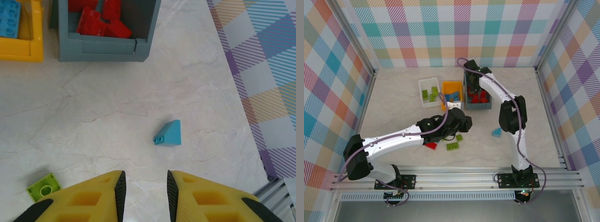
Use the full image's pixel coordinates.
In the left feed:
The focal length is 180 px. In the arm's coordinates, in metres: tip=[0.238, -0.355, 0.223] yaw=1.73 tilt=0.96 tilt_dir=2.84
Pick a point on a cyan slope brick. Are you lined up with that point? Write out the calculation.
Cyan slope brick: pixel (169, 134)
Going straight down, the gripper lands at: (68, 181)
Gap right in the image ≈ 0.152 m
Gap up in the image ≈ 0.079 m
Image right, in the arm's axes = (cos(yaw), sin(yaw)) = (cos(1.73), sin(1.73)) = (-0.159, 0.987)
Image up, in the arm's axes = (-sin(yaw), cos(yaw)) = (-0.987, -0.159)
Move = gap right × image right + gap up × image up = 0.152 × (-0.159, 0.987) + 0.079 × (-0.987, -0.159) = (-0.102, 0.137) m
Target = tip + move = (0.238, -0.355) + (-0.102, 0.137) = (0.136, -0.218) m
Length of the move = √((-0.102)² + 0.137²) = 0.171 m
Lined up (within 0.02 m)? 0.171 ≥ 0.02, so no
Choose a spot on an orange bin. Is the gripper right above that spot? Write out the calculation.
Orange bin: pixel (18, 55)
Going straight down, the gripper lands at: (68, 181)
Gap right in the image ≈ -0.091 m
Gap up in the image ≈ 0.153 m
Image right, in the arm's axes = (cos(yaw), sin(yaw)) = (cos(1.73), sin(1.73)) = (-0.159, 0.987)
Image up, in the arm's axes = (-sin(yaw), cos(yaw)) = (-0.987, -0.159)
Move = gap right × image right + gap up × image up = -0.091 × (-0.159, 0.987) + 0.153 × (-0.987, -0.159) = (-0.137, -0.114) m
Target = tip + move = (0.238, -0.355) + (-0.137, -0.114) = (0.101, -0.469) m
Length of the move = √((-0.137)² + (-0.114)²) = 0.178 m
Lined up (within 0.02 m)? 0.178 ≥ 0.02, so no
